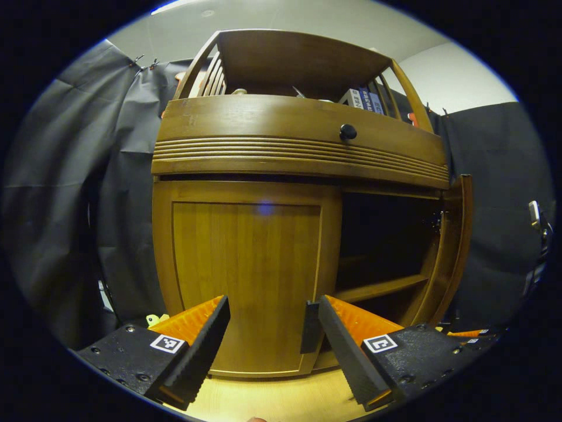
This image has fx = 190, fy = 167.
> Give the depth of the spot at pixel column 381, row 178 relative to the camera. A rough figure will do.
Around 10 inches.
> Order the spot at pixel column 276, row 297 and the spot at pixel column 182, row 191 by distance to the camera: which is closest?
The spot at pixel column 182, row 191.
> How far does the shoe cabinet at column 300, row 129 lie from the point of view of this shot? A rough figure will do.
Around 9 inches.
